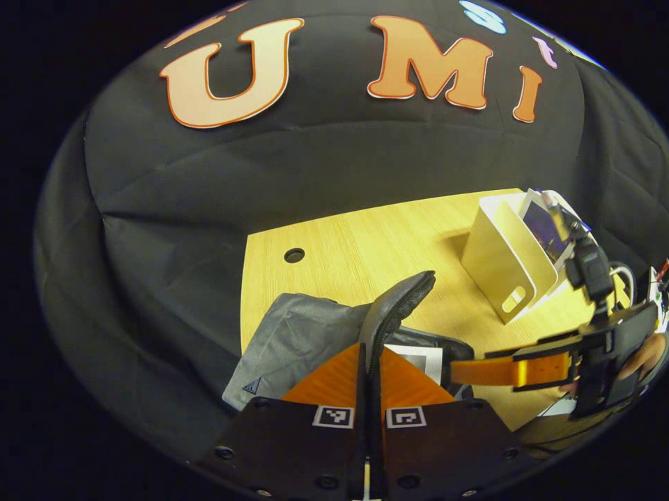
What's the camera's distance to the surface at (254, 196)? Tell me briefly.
About 0.614 m.
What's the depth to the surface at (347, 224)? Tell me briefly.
The camera is 0.714 m from the surface at (347, 224).
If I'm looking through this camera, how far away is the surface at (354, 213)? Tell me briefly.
Roughly 0.751 m from the viewpoint.
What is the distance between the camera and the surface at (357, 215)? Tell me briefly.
Close to 0.746 m.
